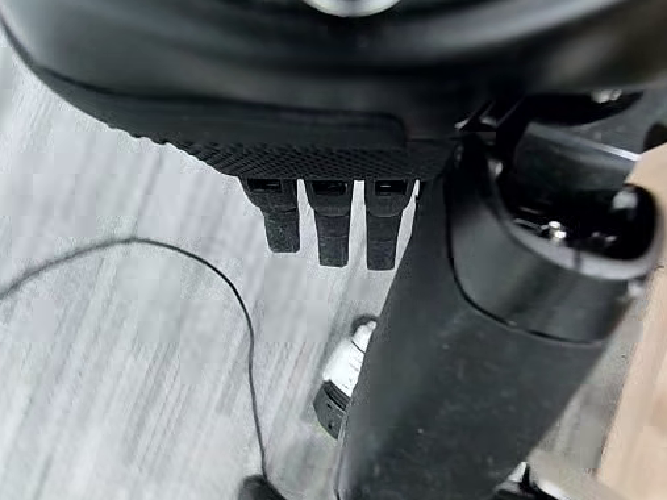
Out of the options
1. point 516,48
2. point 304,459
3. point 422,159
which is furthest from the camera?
point 304,459

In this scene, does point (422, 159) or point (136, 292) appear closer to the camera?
point (422, 159)

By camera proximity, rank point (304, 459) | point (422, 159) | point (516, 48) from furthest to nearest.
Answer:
point (304, 459)
point (422, 159)
point (516, 48)

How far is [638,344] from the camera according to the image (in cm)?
62.0

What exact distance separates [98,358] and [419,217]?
28.20 inches

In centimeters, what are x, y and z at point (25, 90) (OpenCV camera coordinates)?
(-48.7, -25.4, 67.7)

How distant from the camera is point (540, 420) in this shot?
63mm

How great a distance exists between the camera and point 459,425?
0.224ft

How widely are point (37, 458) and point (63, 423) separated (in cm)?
6.6

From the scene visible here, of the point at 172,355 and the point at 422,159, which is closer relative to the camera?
the point at 422,159

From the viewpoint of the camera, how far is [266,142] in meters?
0.063

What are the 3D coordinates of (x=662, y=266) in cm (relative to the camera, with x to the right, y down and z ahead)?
(53.2, 2.7, 60.2)

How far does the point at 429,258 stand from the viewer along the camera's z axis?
6.5cm

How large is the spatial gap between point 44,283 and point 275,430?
427 mm

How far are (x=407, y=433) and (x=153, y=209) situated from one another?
669mm

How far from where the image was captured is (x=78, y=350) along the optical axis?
65.4 centimetres

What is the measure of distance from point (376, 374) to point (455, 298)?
0.028 metres

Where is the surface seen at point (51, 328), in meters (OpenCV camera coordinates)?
(-0.433, 0.121, 0.657)

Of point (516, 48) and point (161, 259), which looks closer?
point (516, 48)

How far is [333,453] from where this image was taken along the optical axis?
0.638 meters

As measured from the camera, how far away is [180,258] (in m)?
0.659

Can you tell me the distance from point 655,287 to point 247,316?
674 mm

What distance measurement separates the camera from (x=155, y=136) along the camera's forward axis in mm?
65
